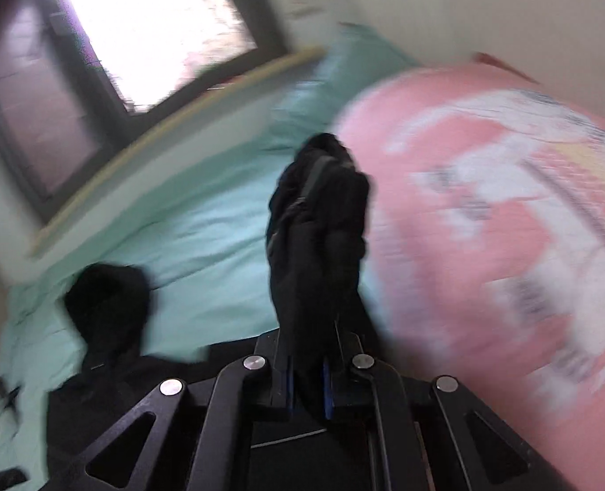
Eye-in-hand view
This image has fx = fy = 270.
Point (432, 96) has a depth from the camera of 0.301 metres.
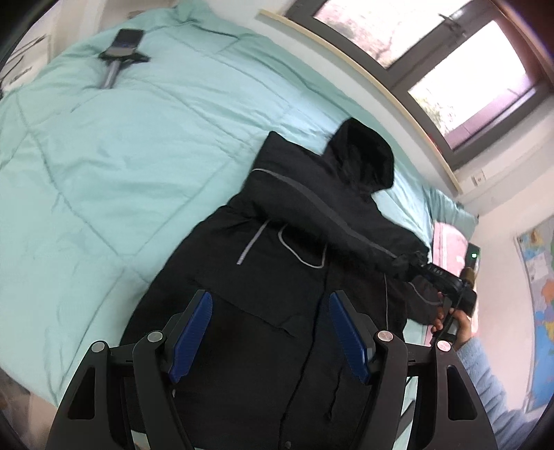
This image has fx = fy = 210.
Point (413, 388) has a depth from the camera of 0.415 metres.
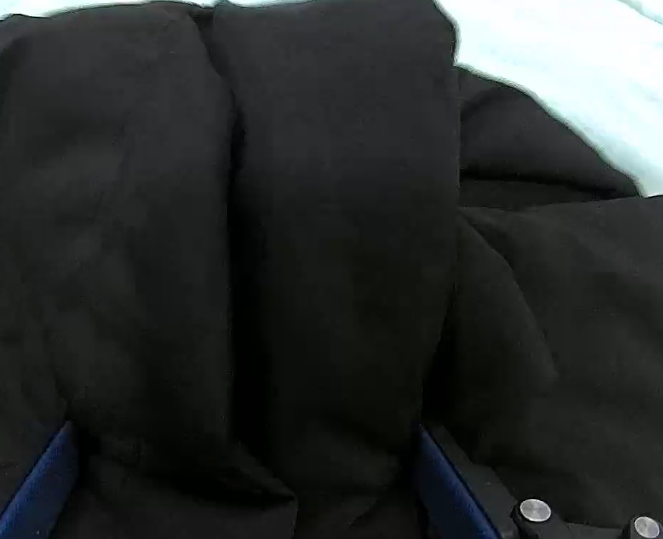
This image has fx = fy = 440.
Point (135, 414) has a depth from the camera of 0.078 metres.
